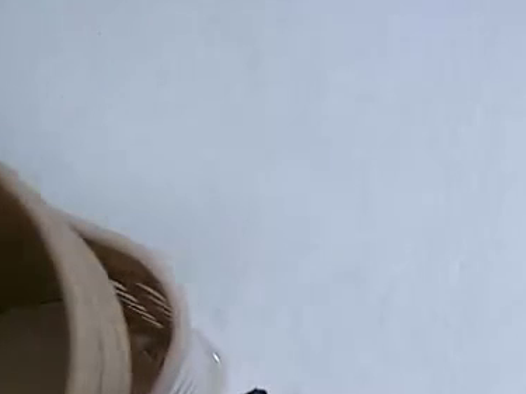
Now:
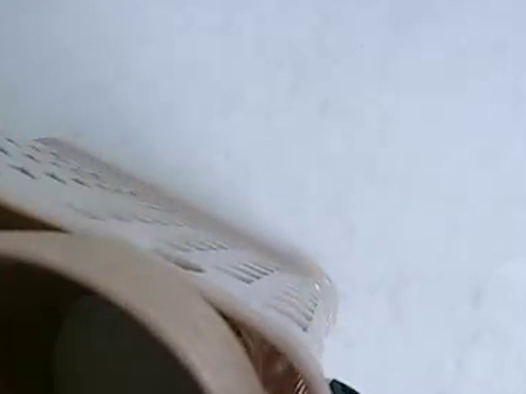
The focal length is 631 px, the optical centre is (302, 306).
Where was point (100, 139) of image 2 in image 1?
out of view
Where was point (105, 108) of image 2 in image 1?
out of view
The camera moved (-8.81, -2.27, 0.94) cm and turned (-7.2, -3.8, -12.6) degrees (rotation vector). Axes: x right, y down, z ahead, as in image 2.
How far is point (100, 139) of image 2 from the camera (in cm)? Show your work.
Match in image 1: out of view, so can't triangulate
Depth ≈ 25.4 cm
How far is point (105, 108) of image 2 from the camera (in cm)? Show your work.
Match in image 1: out of view, so can't triangulate
Depth ≈ 25.4 cm
